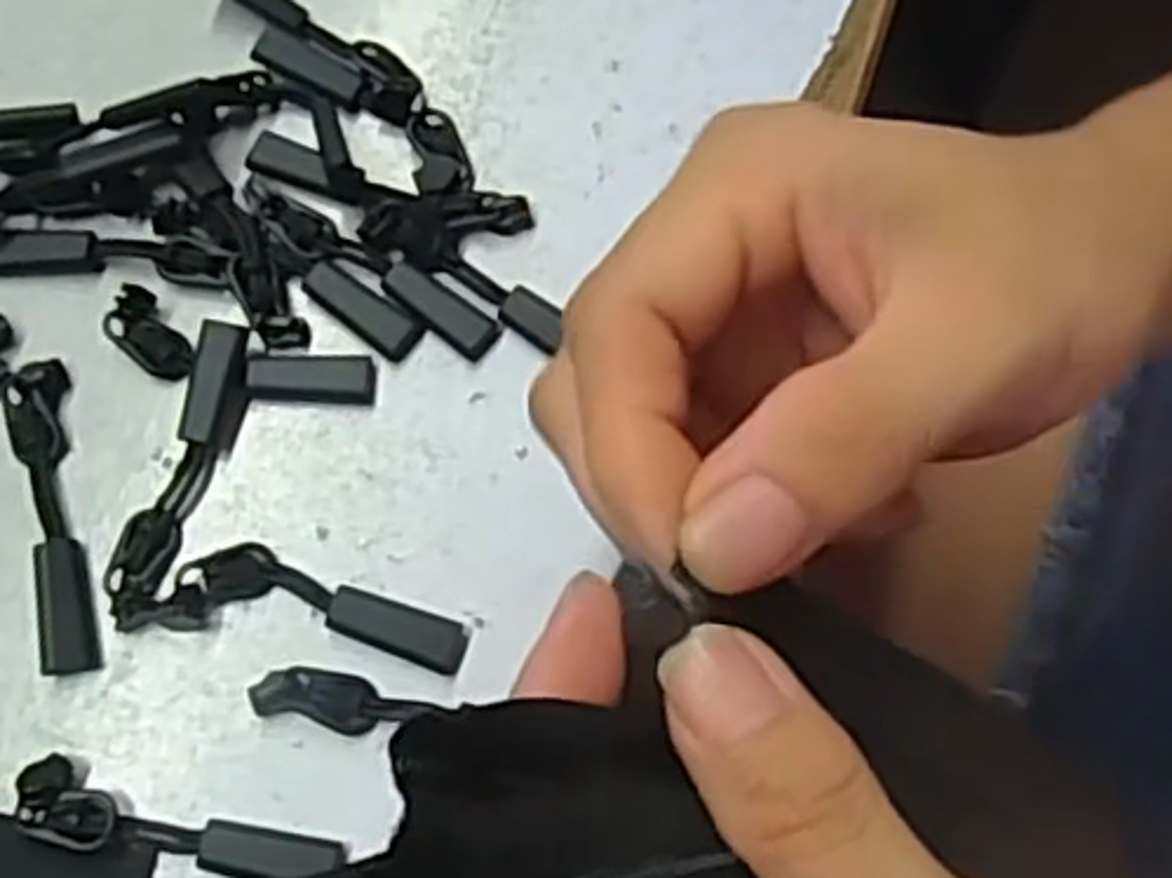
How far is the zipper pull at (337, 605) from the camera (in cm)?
23.9
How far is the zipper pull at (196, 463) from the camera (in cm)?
24.5
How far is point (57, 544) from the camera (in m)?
0.24
